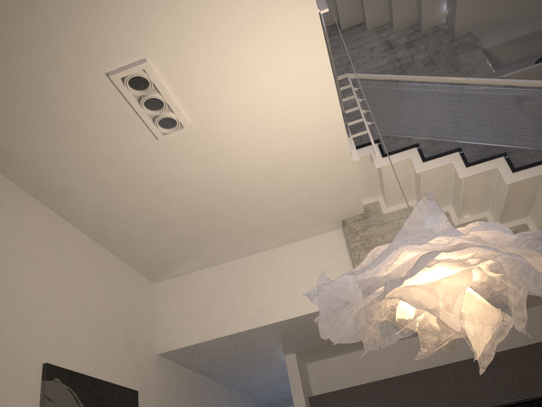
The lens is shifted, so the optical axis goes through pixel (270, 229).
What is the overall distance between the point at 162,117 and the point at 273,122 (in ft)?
2.65

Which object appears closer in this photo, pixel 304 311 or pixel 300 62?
pixel 300 62

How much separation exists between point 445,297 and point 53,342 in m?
2.90

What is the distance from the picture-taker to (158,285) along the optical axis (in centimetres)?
533

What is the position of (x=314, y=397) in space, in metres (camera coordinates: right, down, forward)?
(0.53, 2.07, 5.77)

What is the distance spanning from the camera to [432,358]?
593 cm

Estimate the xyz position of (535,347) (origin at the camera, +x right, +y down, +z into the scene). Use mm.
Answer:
(3017, 1343, 5338)

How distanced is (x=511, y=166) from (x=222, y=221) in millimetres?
2514

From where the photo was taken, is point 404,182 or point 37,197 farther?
point 404,182

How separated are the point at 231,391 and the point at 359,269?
5559mm

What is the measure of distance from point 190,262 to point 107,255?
0.89 m

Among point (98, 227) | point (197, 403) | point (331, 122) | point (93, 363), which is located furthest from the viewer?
point (197, 403)

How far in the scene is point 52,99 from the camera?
9.67 feet

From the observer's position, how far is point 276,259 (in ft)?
16.6

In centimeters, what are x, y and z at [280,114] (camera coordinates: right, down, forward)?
(7, -83, 340)

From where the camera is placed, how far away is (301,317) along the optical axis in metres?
4.73

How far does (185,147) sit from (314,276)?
80.0 inches

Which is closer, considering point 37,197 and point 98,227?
point 37,197

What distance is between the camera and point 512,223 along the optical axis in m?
4.30

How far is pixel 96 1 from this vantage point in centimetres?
247

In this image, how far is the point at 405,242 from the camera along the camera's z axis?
5.44 ft

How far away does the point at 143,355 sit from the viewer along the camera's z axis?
15.3ft

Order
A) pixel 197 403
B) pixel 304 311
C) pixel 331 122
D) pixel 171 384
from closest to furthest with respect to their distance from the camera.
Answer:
1. pixel 331 122
2. pixel 304 311
3. pixel 171 384
4. pixel 197 403
